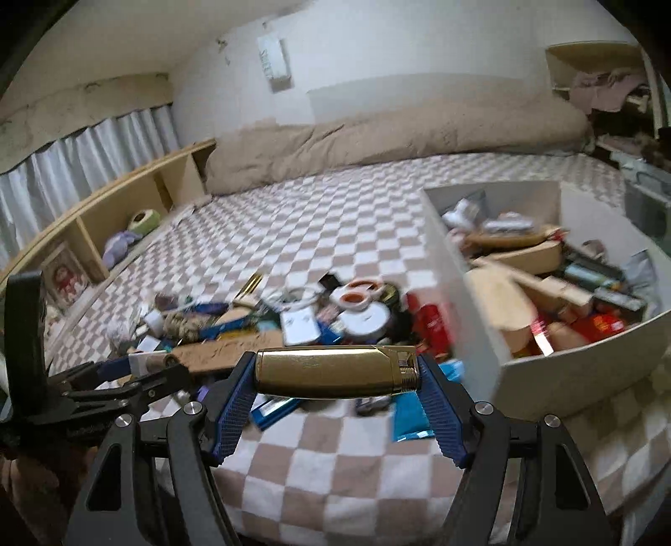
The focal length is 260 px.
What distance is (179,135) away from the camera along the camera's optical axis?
120.3cm

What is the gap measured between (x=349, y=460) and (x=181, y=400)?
20.3 centimetres

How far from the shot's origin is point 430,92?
937mm

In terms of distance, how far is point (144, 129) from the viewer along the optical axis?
3.030 feet

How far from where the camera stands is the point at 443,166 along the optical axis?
758 millimetres

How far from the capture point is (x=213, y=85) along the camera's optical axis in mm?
1005

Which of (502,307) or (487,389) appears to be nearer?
(487,389)

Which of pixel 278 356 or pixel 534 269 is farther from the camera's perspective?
pixel 534 269

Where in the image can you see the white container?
(516, 378)

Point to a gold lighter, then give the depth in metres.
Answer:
(336, 370), 0.105 metres

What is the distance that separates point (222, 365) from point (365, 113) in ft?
4.015

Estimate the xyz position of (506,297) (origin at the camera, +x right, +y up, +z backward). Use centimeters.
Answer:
(12.9, -0.6, -16.8)

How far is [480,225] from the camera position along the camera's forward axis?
11.50 inches

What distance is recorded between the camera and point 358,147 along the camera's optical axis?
3.087 feet

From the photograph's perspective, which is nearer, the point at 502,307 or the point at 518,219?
the point at 502,307

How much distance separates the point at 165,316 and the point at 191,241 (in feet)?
1.456

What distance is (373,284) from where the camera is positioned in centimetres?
33.1

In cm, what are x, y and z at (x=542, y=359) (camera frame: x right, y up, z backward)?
(10.1, -3.4, -9.5)

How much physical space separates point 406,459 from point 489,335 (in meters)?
0.122
